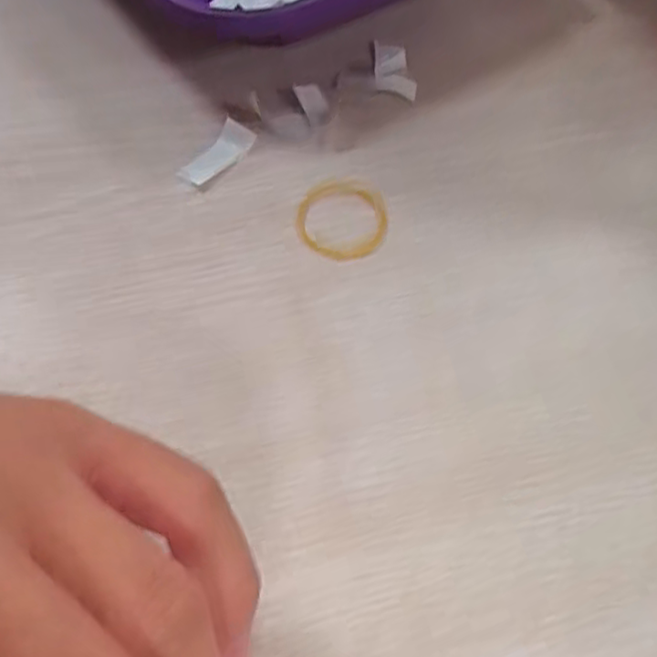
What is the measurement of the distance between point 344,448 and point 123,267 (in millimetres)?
100

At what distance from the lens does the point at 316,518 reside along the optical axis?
19.0cm

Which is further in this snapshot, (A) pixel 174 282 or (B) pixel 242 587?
(A) pixel 174 282

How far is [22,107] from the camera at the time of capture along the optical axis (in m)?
0.275

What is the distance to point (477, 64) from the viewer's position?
30.2 cm

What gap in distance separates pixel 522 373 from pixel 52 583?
0.152 meters

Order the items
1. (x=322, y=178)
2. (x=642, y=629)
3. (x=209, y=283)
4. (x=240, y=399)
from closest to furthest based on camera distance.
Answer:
1. (x=642, y=629)
2. (x=240, y=399)
3. (x=209, y=283)
4. (x=322, y=178)

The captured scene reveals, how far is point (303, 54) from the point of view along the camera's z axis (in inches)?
11.80

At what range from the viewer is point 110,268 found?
23.7cm

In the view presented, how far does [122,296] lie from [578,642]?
0.558 ft

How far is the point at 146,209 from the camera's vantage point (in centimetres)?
25.1

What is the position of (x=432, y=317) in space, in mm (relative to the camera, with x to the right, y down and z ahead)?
(34, -4, 226)

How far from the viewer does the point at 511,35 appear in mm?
314

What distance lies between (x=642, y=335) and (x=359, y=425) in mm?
100

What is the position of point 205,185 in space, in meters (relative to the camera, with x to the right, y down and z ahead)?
(-0.046, -0.053, 0.256)

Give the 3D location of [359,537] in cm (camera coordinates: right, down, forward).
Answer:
(0.8, 5.7, 18.7)

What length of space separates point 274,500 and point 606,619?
0.092 meters

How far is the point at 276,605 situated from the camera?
0.176 metres

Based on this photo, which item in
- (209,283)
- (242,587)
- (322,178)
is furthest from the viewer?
(322,178)

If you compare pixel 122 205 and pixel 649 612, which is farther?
pixel 122 205

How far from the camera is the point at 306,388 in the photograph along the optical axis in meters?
0.211

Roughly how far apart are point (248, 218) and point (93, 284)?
0.192ft

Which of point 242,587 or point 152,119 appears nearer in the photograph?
point 242,587
